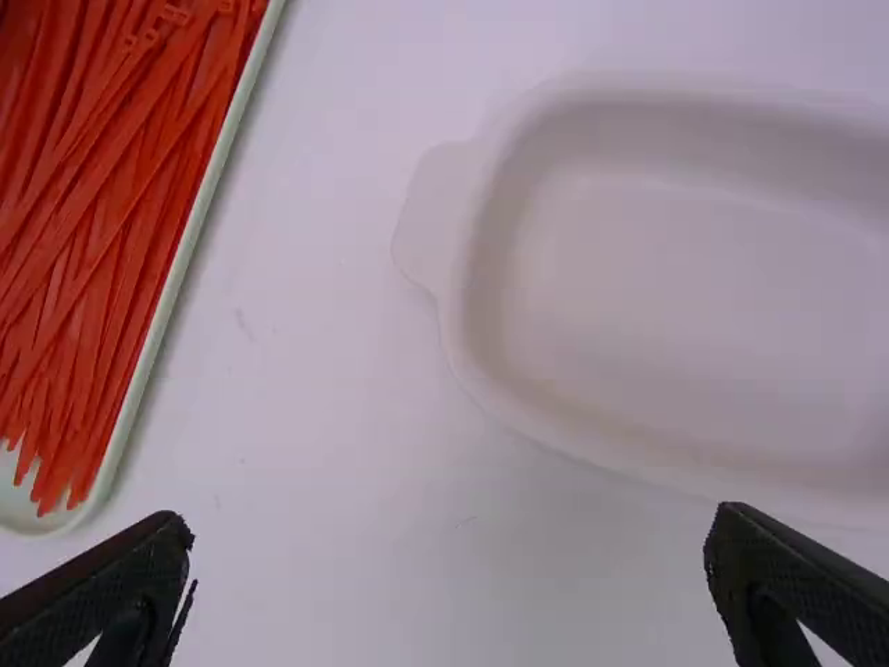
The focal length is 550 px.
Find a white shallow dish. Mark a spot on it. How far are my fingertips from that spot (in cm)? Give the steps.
Where the fingertips would meet: pixel (450, 539), depth ≈ 9.5 cm
White shallow dish: pixel (653, 263), depth ≈ 23.3 cm
Forward = object depth - fingertip depth = 23.3 - 9.5 = 13.8 cm
Right of the fingertips ≈ 8.8 cm
Down from the fingertips ≈ -6.8 cm
Total distance = √(forward² + right² + down²) = √(13.8² + 8.8² + (-6.8)²) = 17.7 cm
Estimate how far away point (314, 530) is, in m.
0.237
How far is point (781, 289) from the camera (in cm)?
22.3
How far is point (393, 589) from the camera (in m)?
0.228
